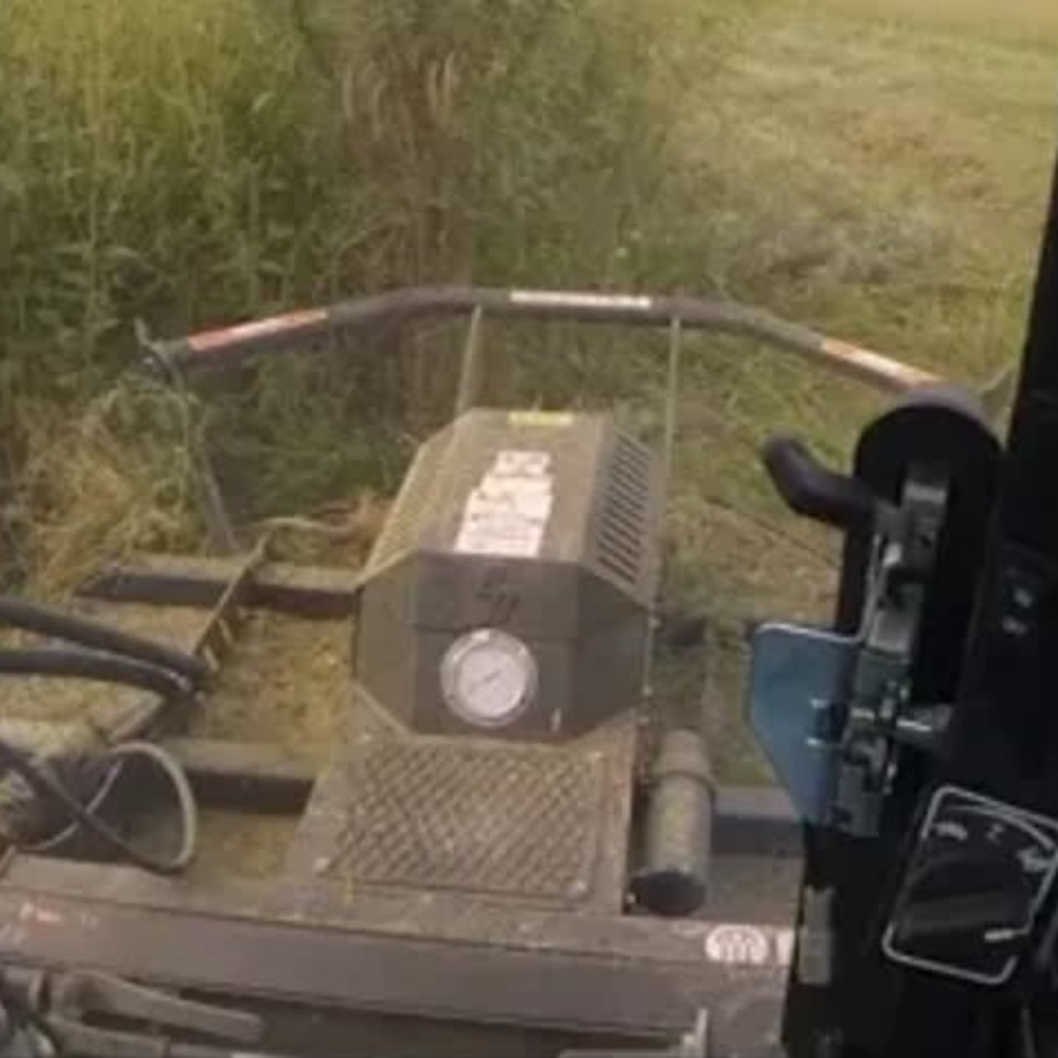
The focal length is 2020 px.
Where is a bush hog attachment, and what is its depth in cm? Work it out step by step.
Position in the image: (463, 758)
Edges: (326, 1054), (667, 306)
Size in pixels = sqrt((667 - 326)^2 + (1054 - 306)^2) = 822 px
Actual size: about 104.3 cm
Depth = focal length * actual size / size in pixels = 2020 * 104.3 / 822 = 256.3 cm
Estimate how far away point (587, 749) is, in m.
2.587
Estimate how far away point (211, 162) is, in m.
2.852
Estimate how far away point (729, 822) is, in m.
2.654
